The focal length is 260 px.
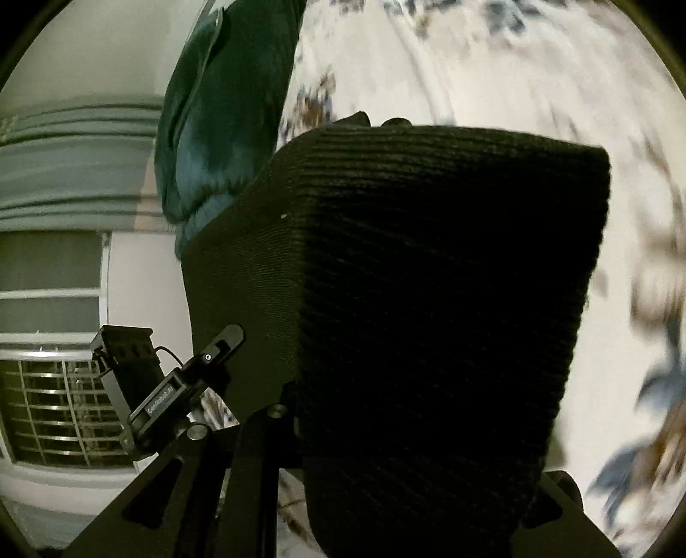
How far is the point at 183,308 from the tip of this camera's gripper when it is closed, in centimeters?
130.7

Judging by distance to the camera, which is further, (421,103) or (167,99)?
(167,99)

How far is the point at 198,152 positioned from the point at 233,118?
90 millimetres

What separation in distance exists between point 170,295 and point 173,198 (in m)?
0.666

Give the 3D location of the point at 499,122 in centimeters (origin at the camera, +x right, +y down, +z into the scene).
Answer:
(10.5, -11.0, 12.5)

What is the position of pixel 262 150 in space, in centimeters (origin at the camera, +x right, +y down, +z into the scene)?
(-13.5, -24.1, 40.0)

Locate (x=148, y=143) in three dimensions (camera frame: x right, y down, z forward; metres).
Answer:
(-1.070, -0.814, 1.011)

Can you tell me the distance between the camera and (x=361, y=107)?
0.760 feet

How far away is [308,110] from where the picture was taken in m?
0.309

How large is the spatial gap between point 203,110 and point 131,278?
1.068m

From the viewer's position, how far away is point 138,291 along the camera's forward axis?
1048 mm

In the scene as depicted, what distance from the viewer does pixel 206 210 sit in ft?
1.833

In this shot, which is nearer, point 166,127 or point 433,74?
point 433,74

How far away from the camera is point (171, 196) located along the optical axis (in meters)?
0.675

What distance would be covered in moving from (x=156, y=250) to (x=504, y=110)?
144.9cm

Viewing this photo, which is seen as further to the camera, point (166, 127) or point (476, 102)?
point (166, 127)

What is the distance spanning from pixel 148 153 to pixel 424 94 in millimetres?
1531

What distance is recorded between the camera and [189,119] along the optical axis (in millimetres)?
402

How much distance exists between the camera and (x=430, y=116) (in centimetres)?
17.0

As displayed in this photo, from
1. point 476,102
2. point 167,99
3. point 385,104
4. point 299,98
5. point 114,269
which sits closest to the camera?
point 476,102

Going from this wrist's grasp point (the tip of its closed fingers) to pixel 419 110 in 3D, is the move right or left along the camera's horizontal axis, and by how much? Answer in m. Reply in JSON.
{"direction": "right", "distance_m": 0.065}

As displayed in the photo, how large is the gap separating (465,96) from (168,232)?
1.418m

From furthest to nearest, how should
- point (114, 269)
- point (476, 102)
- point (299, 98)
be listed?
1. point (114, 269)
2. point (299, 98)
3. point (476, 102)

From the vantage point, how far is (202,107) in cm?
37.5

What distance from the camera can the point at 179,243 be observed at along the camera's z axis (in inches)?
32.39

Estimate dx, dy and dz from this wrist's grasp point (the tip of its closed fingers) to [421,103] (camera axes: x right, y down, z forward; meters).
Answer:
(0.067, -0.193, 0.045)
